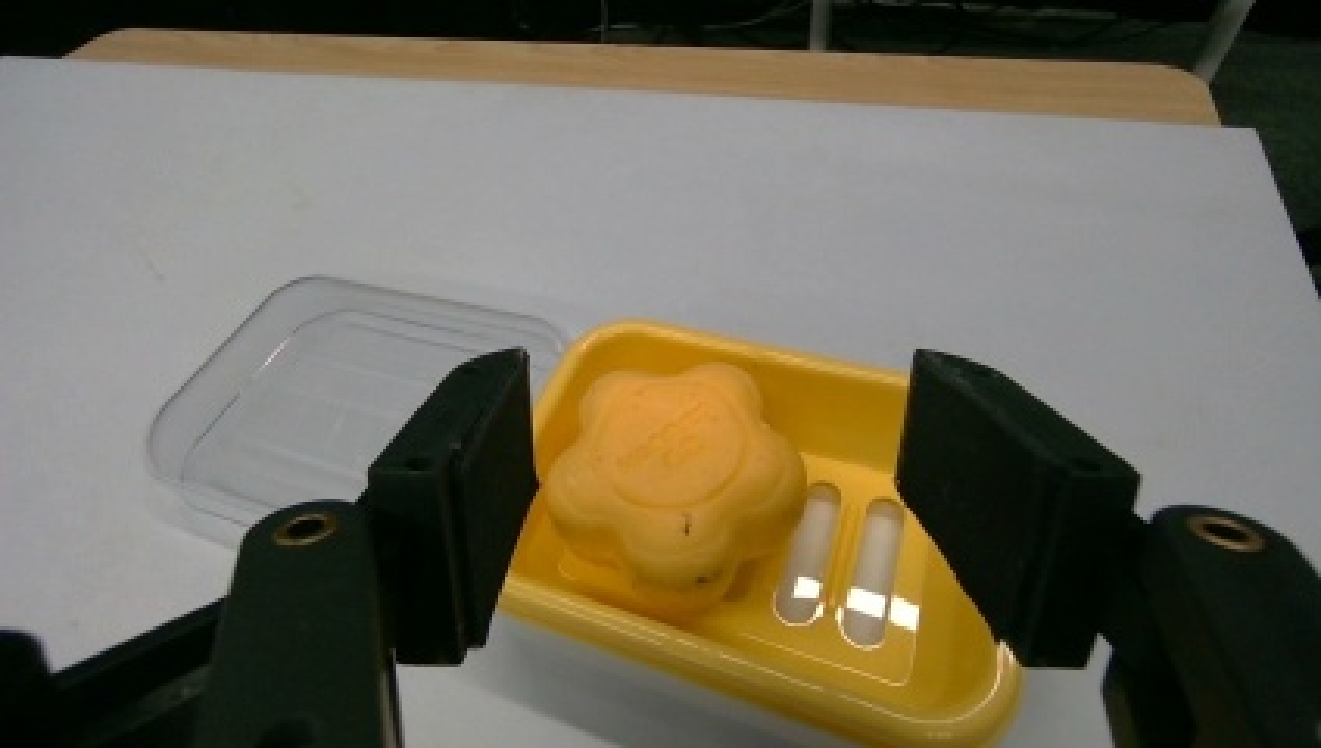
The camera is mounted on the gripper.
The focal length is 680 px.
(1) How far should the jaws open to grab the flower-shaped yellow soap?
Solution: 5.8 centimeters.
